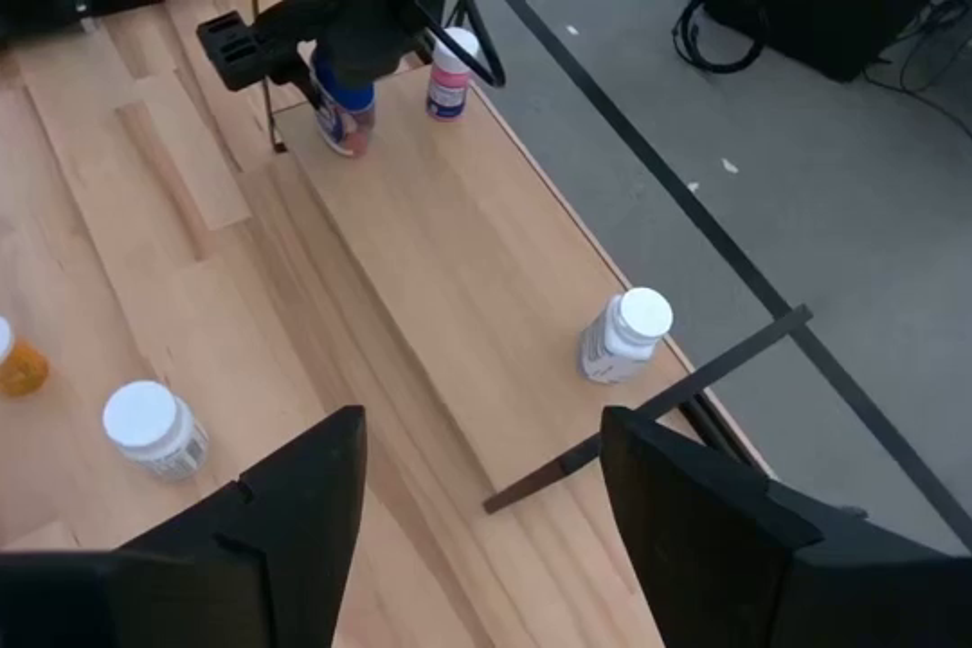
Horizontal position check: is the small white-capped bottle at pixel 153,429 right or left of the white-capped white bottle at pixel 621,339 in the image? Answer in JSON.
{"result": "left"}
Is your hand currently to the right of the blue-lidded bottle at pixel 344,116? Answer in JSON.
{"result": true}
Direction in the image for moving the blue-lidded bottle at pixel 344,116 to the white-capped white bottle at pixel 621,339? Answer up or down. Answer in JSON.
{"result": "down"}
